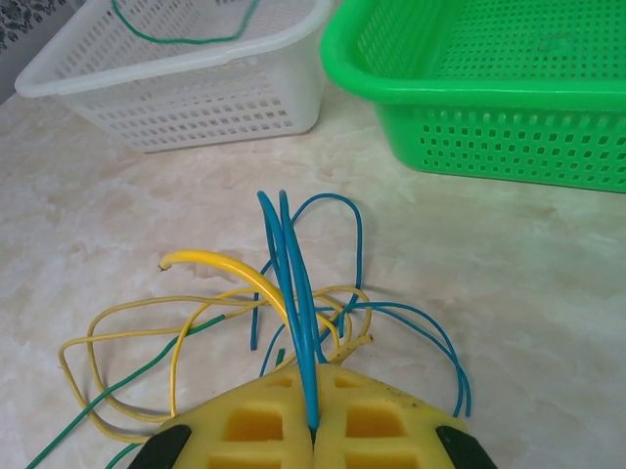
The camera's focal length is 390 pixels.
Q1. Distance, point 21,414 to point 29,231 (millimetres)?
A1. 187 millimetres

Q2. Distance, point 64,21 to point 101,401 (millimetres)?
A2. 743 millimetres

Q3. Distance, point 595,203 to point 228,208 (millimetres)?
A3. 252 millimetres

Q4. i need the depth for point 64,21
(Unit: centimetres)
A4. 69.1 centimetres

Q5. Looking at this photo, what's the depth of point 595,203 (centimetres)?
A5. 23.0 centimetres

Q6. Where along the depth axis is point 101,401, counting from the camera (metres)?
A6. 0.240 metres

